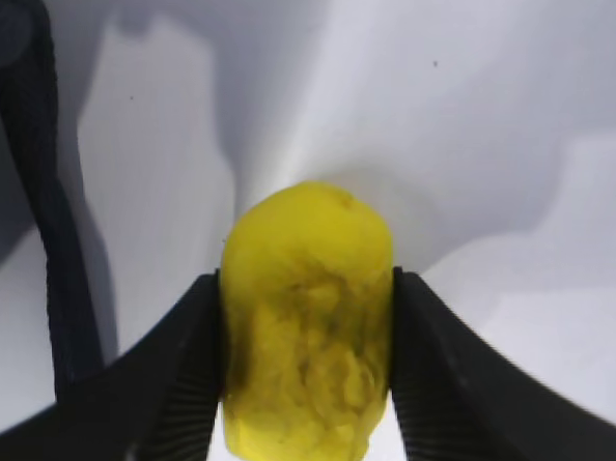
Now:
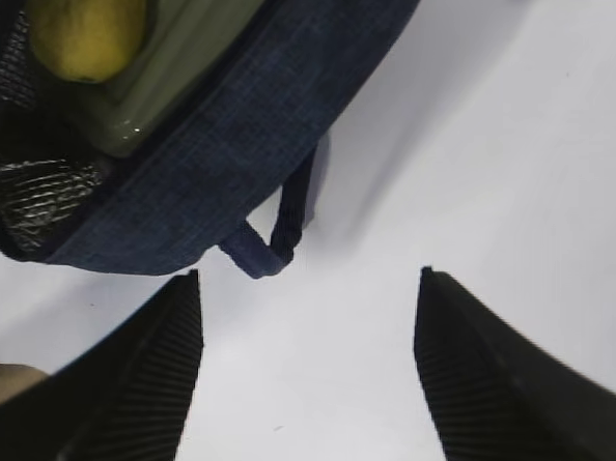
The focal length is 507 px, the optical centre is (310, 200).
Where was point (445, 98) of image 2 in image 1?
[253, 153]
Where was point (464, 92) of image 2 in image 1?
[279, 135]
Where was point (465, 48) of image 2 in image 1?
[256, 56]
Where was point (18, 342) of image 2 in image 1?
out of view
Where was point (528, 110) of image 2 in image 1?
[394, 141]
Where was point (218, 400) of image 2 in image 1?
out of view
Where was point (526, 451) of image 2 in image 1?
on the gripper
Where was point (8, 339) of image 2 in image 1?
out of view
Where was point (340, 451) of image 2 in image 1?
out of view
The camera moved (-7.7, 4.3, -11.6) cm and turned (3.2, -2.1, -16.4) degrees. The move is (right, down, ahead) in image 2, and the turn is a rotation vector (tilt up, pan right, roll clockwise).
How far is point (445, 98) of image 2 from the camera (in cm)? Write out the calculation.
Same point in image 1: (253, 153)
Lens distortion: small
Without the rotation = (253, 153) rotated by (-3.2, 2.1, 16.4) degrees = (283, 170)
Shift in x = 283 - 445 = -162 px
Pixels from centre = 283 - 310 = -27 px
Depth = (focal length · move right - pixels from centre · move ahead) / shift = (507 · (-7.7) - (-27) · (-11.6)) / (-162) = (-3903.9 - 313.2) / (-162) = -4217.1 / (-162) = 26.0 cm
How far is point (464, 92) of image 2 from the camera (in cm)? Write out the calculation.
Same point in image 1: (279, 135)
Lens distortion: small
Without the rotation = (279, 135) rotated by (-3.2, 2.1, 16.4) degrees = (313, 160)
Shift in x = 313 - 464 = -151 px
Pixels from centre = 313 - 310 = 3 px
Depth = (focal length · move right - pixels from centre · move ahead) / shift = (507 · (-7.7) - 3 · (-11.6)) / (-151) = (-3903.9 - (-34.8)) / (-151) = -3869.1 / (-151) = 25.6 cm
